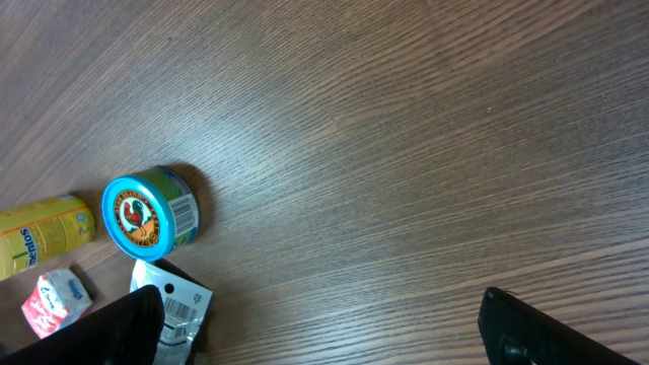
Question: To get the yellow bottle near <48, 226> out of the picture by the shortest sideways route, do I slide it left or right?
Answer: left

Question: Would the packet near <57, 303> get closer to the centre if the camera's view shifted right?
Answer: no

